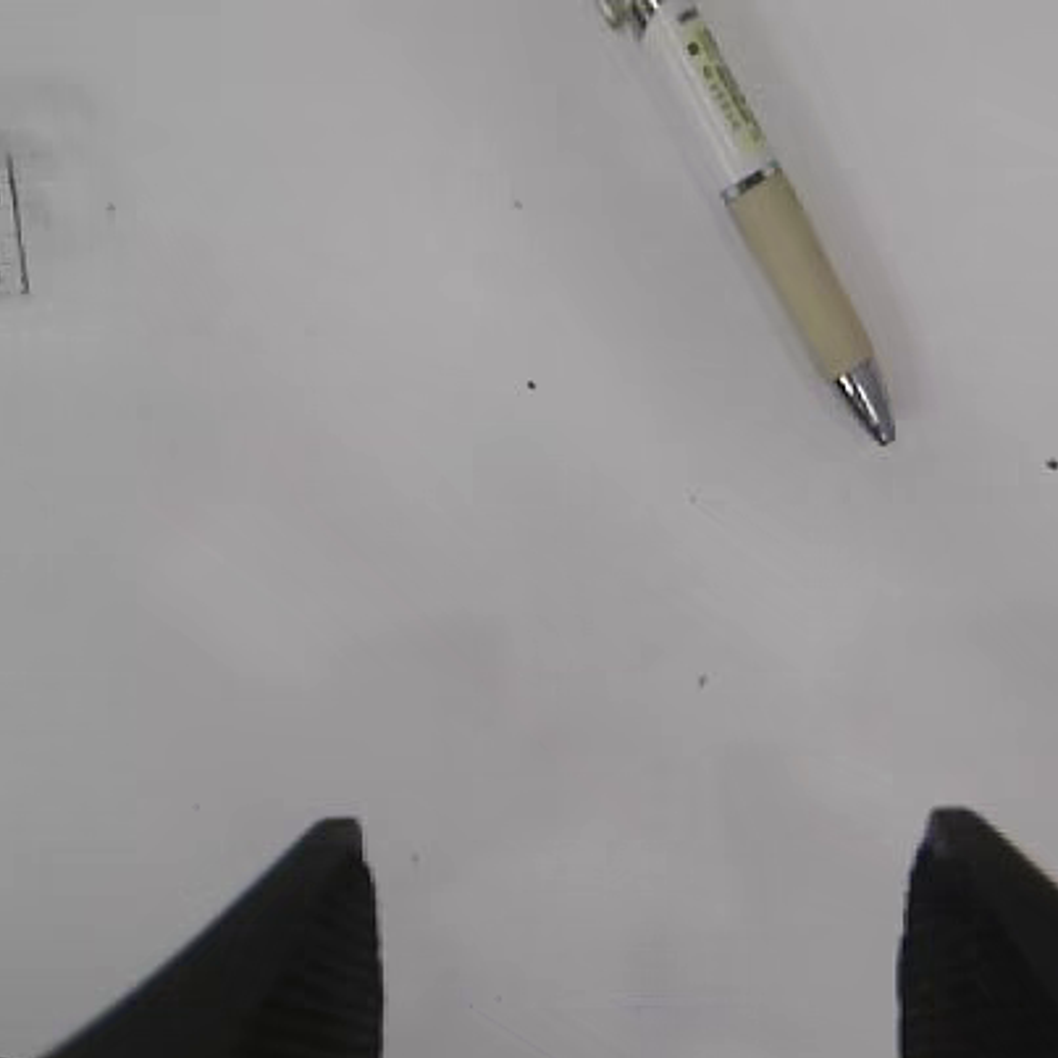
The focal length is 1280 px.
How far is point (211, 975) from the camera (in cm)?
8.9
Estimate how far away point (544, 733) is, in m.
0.26
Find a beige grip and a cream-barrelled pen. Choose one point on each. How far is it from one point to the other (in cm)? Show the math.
Beige grip: pixel (773, 216), depth ≈ 22.8 cm
Cream-barrelled pen: pixel (678, 40), depth ≈ 22.2 cm
Offset across the image ≈ 3.3 cm
Depth offset = 22.8 − 22.2 = 0.6 cm
Straight-line distance = √(offset across the image² + depth offset²) = √(3.3² + 0.6²) = 3.4 cm
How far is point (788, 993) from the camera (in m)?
0.28
